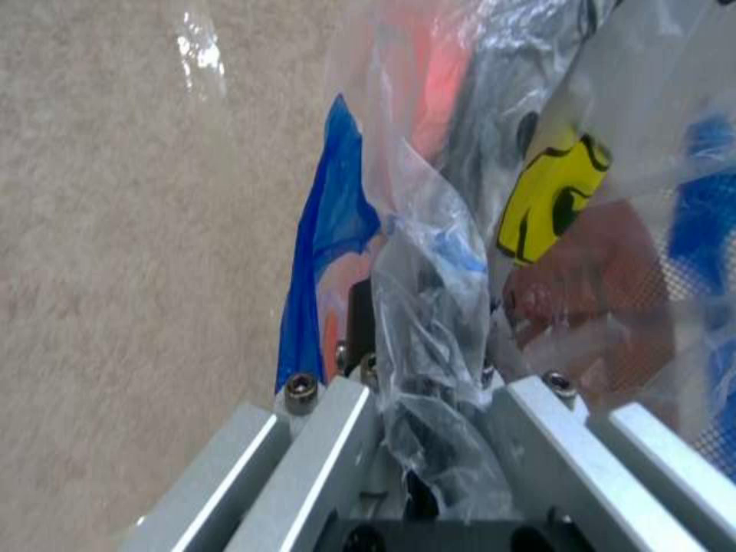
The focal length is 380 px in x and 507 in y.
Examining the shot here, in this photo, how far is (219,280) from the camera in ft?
1.331

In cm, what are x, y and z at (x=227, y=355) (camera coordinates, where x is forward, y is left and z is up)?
(39.4, 14.7, -6.3)

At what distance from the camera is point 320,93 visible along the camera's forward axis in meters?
0.494

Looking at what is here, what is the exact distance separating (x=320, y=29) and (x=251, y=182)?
0.200 m

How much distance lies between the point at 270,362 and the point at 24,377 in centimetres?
21.7

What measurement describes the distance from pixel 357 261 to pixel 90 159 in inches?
15.48

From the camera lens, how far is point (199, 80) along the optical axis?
445 mm

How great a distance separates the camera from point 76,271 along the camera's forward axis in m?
0.365

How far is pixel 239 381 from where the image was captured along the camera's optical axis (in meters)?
0.393

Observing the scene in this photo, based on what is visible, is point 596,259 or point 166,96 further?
point 166,96

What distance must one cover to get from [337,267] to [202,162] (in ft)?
1.140

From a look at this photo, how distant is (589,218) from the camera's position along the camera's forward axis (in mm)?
191

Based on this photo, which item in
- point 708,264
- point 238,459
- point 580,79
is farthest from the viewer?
point 708,264

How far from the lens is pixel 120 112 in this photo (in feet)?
1.340

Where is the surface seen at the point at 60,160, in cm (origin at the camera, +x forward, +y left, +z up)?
(38.1, 31.5, 8.9)

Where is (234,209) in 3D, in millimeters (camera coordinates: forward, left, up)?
(426, 151, 56)

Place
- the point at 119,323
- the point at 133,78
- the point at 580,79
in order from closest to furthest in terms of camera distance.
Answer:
1. the point at 580,79
2. the point at 119,323
3. the point at 133,78

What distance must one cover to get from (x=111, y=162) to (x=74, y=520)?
26.2 cm

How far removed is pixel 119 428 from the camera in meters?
0.351

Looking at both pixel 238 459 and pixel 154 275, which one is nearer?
pixel 238 459

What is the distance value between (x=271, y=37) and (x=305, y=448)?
500 mm

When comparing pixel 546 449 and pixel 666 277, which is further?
pixel 666 277

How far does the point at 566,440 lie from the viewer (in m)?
0.071
